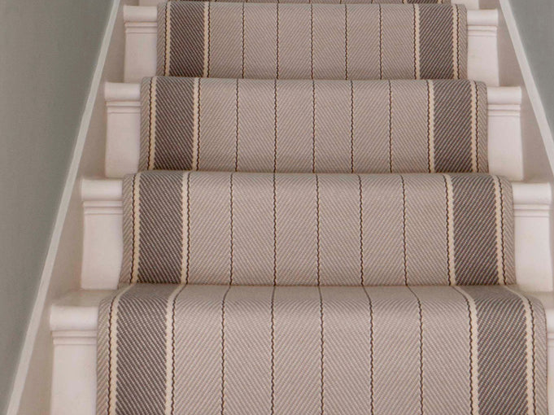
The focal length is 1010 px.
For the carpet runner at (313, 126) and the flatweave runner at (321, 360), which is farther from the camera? The carpet runner
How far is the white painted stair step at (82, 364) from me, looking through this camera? 1.54 meters
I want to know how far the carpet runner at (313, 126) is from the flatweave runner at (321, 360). 0.48 meters
